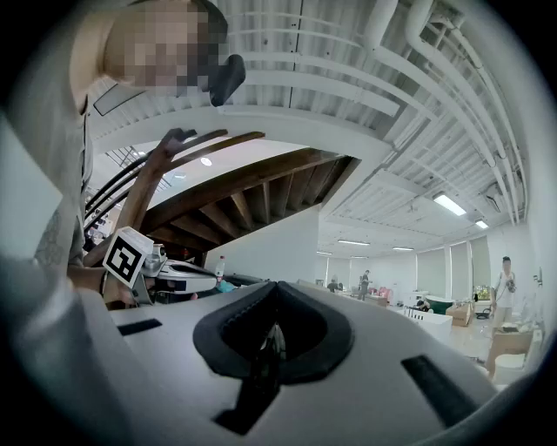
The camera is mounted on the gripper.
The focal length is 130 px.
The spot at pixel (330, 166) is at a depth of 53 inches.
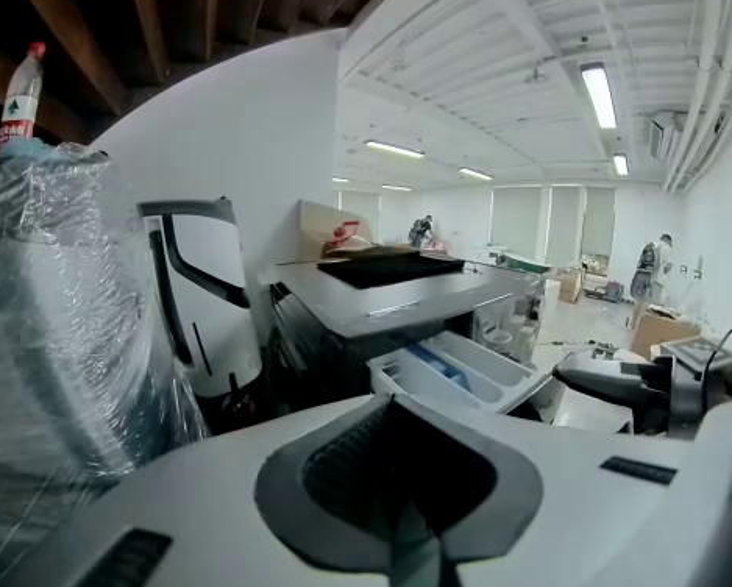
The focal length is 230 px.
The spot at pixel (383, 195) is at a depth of 235 inches.
